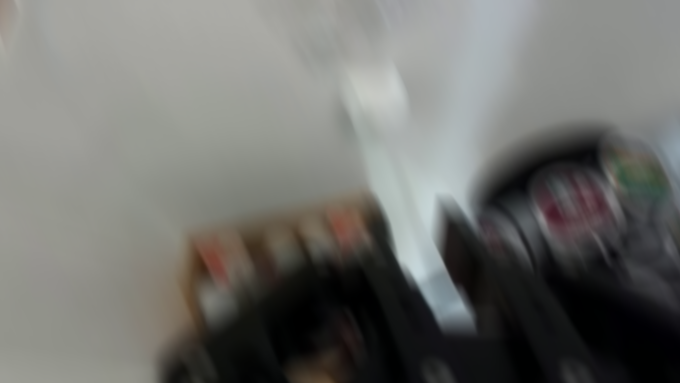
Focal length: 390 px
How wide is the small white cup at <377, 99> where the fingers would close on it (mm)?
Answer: 40
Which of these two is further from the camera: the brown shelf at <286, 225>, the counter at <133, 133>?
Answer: brown shelf
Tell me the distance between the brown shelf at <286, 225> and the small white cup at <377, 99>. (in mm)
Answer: 136
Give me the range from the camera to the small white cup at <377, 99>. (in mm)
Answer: 260
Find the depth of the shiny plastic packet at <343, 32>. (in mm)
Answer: 223
